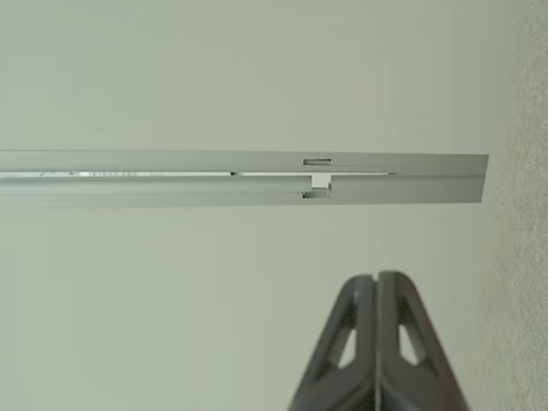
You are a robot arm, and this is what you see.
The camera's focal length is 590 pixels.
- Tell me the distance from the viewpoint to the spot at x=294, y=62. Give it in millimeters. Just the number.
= 698
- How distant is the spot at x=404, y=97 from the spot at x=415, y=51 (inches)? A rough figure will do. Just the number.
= 2
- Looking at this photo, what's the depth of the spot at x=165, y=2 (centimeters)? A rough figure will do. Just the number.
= 68
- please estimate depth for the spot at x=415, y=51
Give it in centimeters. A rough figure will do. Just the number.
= 68
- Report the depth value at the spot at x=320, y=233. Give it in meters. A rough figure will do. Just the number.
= 0.81
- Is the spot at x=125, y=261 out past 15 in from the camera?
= yes
